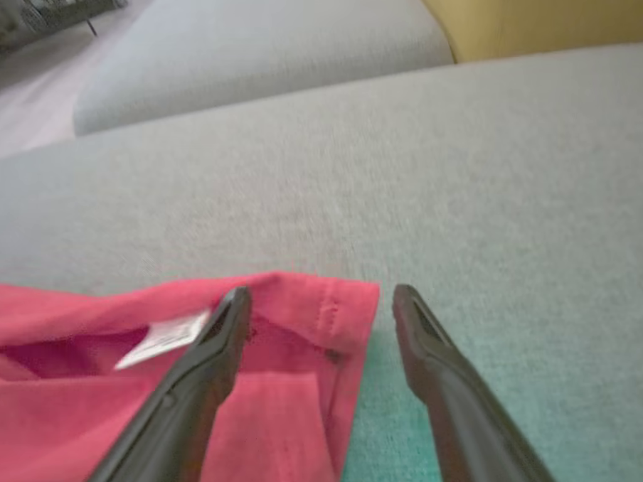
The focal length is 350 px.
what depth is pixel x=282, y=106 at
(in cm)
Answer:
~29.6 cm
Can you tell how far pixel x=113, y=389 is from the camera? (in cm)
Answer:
~12.7 cm
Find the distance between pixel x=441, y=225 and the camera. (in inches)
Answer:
~7.1 in
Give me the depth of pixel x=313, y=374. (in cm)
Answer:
~13.0 cm
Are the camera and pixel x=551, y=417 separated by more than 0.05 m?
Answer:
yep
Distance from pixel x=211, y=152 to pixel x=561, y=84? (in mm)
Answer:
~260 mm
